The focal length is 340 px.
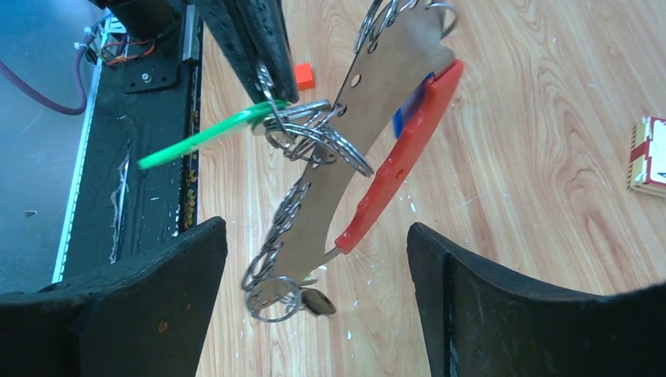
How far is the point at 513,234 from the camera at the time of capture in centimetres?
29.2

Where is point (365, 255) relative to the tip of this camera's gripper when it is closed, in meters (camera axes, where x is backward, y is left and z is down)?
(-0.153, -0.038, 0.044)

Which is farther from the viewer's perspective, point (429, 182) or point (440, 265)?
point (429, 182)

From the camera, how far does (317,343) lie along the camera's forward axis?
0.282m

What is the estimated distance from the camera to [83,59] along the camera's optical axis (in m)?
0.438

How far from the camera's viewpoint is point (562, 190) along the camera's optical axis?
300 mm

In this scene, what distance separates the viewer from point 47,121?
0.407 m

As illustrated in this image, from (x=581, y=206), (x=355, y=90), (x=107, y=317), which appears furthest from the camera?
(x=581, y=206)

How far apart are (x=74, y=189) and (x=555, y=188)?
0.489 meters

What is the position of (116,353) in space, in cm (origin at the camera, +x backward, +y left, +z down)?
(-7.3, 4.7, 3.6)

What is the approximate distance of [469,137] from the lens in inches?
12.98

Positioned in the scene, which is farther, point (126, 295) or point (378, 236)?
point (378, 236)

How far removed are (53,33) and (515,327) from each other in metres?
0.626

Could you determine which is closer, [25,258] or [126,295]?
[126,295]

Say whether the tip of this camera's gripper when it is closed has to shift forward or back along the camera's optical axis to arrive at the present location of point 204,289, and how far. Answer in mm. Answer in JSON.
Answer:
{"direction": "back", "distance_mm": 26}

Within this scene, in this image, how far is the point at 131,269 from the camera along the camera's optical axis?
9.0 cm

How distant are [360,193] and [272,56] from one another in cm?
24.9

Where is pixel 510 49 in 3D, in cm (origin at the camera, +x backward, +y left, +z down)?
(-35.9, -19.4, -14.7)

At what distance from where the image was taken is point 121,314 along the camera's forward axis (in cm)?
7.4

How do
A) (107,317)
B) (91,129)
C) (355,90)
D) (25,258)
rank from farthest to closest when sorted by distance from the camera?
(91,129) > (25,258) > (355,90) > (107,317)

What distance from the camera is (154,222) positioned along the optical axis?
1.126 ft

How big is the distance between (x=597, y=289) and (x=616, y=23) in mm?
283

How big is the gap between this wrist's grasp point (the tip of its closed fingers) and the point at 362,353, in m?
0.176

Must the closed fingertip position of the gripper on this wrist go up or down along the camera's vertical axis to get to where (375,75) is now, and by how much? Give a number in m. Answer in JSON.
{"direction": "up", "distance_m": 0.051}

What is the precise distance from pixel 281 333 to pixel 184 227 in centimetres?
14.7

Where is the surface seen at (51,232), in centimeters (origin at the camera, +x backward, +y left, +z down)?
(-35.2, 29.4, 4.8)

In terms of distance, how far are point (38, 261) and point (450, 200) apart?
1.365 ft
